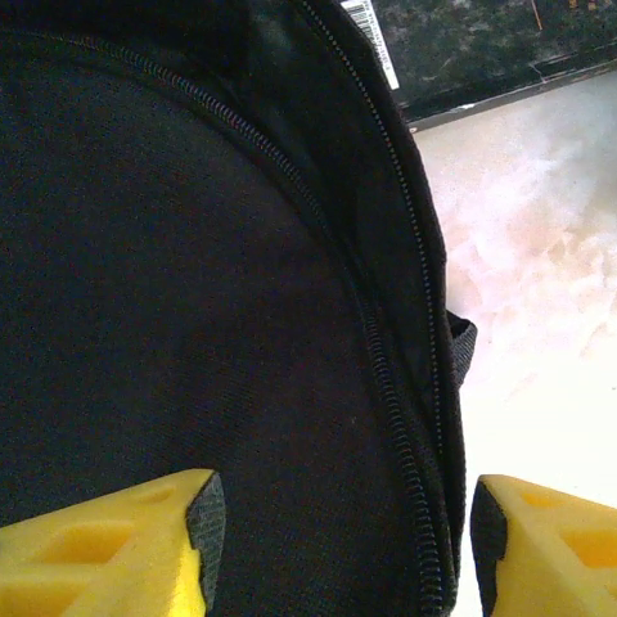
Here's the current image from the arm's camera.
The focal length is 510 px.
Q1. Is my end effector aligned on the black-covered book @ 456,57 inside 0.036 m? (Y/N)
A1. N

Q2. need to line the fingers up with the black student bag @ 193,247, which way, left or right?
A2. left

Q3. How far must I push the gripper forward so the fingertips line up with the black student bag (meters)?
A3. around 0.093 m

